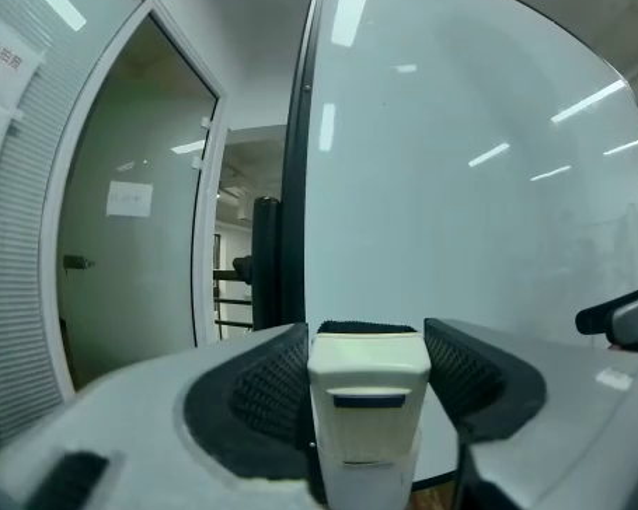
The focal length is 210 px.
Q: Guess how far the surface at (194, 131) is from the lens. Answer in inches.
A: around 49.3 in
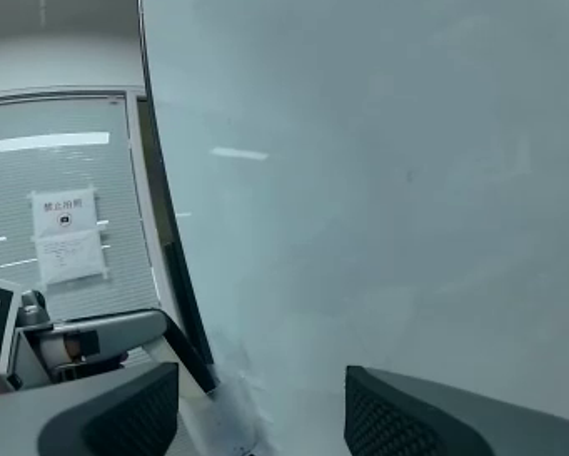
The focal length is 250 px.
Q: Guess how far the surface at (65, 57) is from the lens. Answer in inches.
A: around 44.6 in
